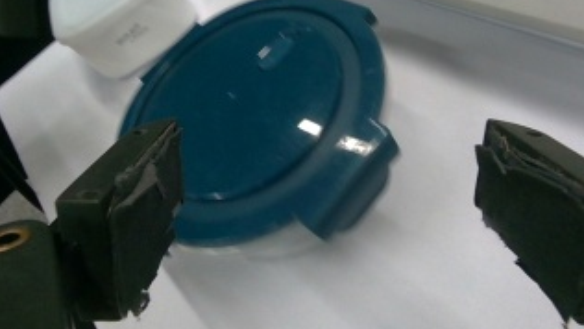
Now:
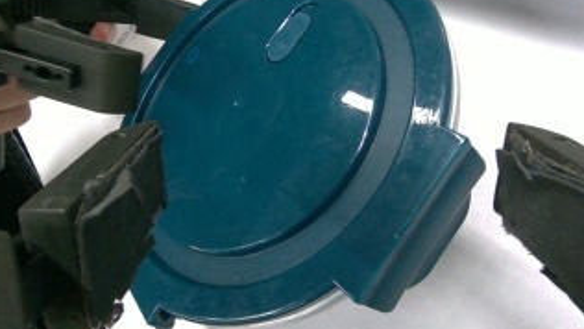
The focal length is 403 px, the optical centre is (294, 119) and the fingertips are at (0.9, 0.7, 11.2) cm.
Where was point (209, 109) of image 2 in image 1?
[209, 99]
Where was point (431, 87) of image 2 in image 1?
[371, 97]
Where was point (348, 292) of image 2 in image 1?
[300, 219]
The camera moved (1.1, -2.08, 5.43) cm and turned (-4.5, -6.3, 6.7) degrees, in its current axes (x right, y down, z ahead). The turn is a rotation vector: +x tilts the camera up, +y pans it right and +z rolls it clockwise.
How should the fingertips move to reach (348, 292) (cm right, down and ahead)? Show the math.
Same point in image 1: (300, 219)
Lens distortion: small
Without the rotation = (300, 219) rotated by (4.5, 6.3, -6.7) degrees = (354, 183)
Disparity in y = 183 - 292 = -109 px
Pixels from centre = 183 - 119 = 64 px
Depth = (focal length × move down - pixels from centre × move ahead) / disparity = (403 × (-2.08) - 64 × 5.43) / (-109) = (-838.24 - 347.52) / (-109) = -1185.76 / (-109) = 10.9 cm
Right of the camera = (x - centre x) × depth / focal length = (348 - 294) × 10.9 / 403 = 1.5 cm
Down from the camera = (y - centre y) × depth / focal length = (292 - 119) × 10.9 / 403 = 4.7 cm
Offset = (right, down, depth) - fingertips = (1.5, 4.7, 10.9) - (0.9, 0.7, 11.2) = (0.6, 4.0, -0.3) cm
If I closed now, would that point be between the fingertips? no
